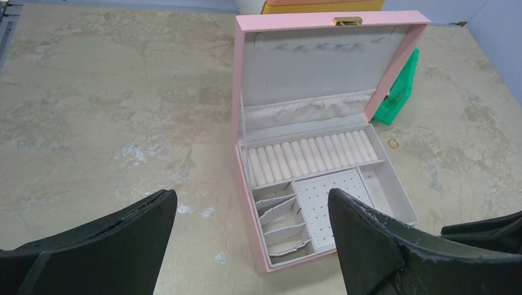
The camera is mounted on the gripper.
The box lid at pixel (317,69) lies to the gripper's right.
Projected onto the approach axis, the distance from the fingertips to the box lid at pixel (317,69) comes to 21.0 cm.
